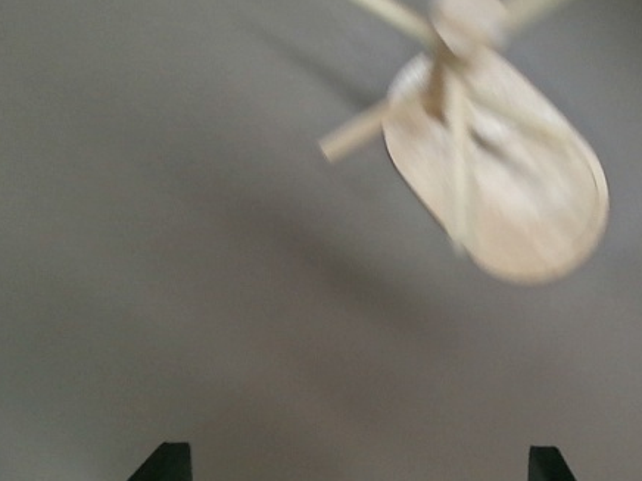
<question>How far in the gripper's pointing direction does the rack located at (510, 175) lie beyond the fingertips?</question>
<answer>325 mm or so.</answer>
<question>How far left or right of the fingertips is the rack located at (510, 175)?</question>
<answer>Something like 104 mm to the right.</answer>
